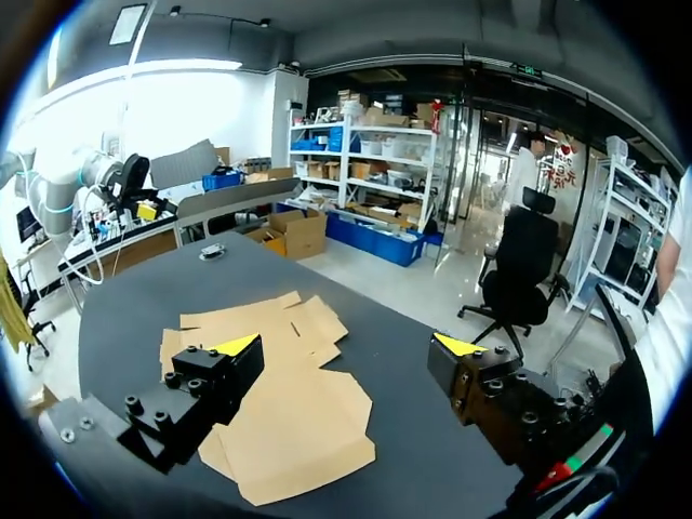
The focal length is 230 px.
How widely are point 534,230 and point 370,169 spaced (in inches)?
78.13

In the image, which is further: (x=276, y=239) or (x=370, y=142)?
(x=370, y=142)

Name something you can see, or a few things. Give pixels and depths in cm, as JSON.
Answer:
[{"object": "box", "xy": [282, 411], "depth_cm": 26.7}]

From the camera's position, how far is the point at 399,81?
9.700 ft

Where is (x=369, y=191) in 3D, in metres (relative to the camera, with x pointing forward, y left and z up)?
(3.279, -0.307, 1.016)

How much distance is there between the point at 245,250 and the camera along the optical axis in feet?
2.386

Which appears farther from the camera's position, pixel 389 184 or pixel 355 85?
pixel 355 85

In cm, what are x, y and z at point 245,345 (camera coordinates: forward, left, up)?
(9.4, 4.8, -4.0)

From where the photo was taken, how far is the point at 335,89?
10.656 feet

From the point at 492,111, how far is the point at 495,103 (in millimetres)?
188

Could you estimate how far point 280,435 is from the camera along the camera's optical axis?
0.759 feet

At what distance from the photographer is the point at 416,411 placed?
279 mm

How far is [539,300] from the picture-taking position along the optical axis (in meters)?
1.077

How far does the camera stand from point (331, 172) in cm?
298.5

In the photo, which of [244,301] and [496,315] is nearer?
[244,301]

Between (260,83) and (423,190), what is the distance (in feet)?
10.310

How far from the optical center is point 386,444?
230mm

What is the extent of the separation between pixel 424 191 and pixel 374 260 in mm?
925
